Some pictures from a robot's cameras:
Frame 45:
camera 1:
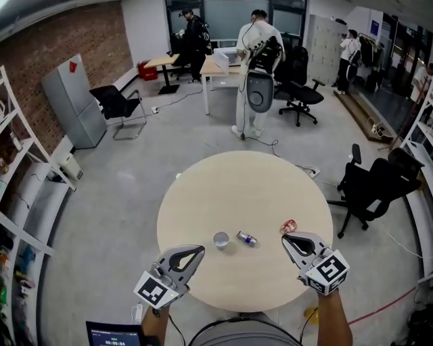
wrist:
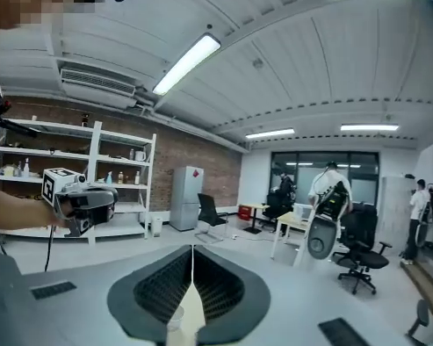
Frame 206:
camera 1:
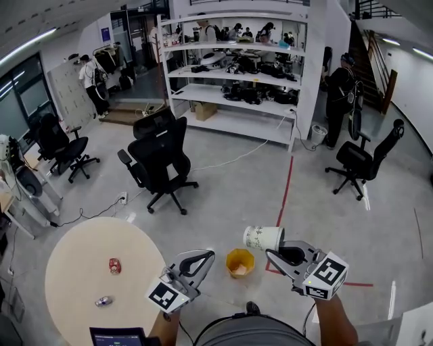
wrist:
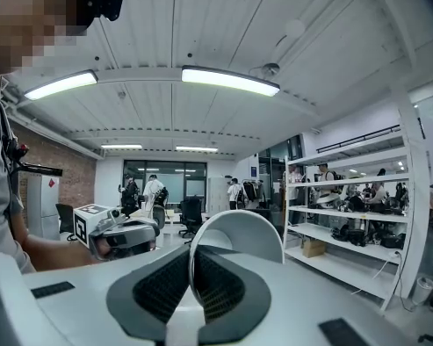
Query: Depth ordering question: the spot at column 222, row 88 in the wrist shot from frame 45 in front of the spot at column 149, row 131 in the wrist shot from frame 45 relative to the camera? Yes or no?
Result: yes
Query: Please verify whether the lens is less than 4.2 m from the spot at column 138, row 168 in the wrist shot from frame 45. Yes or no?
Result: yes
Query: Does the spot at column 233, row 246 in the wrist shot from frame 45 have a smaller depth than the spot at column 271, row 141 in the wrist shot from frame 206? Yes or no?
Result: yes
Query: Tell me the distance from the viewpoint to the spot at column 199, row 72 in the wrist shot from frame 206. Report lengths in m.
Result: 1.29
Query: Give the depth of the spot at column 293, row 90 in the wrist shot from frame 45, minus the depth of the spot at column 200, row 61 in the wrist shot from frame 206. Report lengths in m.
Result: 0.65
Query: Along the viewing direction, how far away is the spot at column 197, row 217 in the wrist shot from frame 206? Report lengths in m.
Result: 3.37
